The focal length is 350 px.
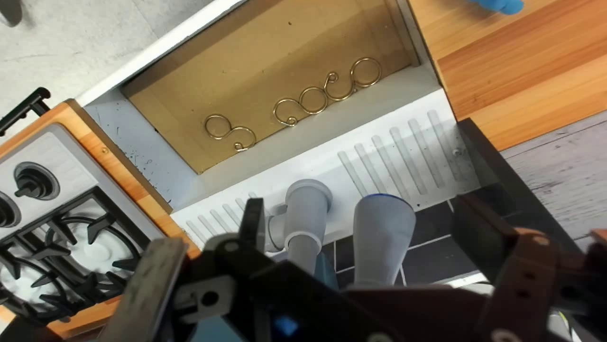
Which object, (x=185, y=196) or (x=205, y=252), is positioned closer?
(x=205, y=252)

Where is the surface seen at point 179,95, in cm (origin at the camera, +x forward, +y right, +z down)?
(44.1, -15.6, -9.6)

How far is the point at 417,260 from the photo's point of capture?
0.321 m

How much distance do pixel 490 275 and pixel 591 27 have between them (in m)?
0.303

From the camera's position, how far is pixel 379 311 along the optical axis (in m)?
0.085

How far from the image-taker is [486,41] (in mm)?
318

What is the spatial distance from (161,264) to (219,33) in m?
0.355

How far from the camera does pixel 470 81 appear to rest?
1.103 feet

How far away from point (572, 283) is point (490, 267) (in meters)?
0.025

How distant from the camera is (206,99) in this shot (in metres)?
0.446

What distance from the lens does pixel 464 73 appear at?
0.333m

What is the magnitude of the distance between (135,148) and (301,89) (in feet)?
0.708

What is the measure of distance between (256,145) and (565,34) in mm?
354

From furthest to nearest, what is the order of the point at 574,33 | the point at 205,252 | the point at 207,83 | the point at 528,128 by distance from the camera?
the point at 207,83 → the point at 528,128 → the point at 574,33 → the point at 205,252

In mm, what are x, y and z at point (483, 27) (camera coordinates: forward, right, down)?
(312, 162, -129)

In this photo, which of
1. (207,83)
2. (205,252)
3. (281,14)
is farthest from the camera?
(207,83)

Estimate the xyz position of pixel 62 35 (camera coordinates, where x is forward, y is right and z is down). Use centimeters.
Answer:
(91.1, -62.7, -35.7)

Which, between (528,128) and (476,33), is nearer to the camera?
(476,33)

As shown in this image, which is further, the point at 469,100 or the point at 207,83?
the point at 207,83

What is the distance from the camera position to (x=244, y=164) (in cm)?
43.5

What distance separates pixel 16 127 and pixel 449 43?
1.787ft

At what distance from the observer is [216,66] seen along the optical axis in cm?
42.3

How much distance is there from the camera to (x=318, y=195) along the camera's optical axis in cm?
36.8
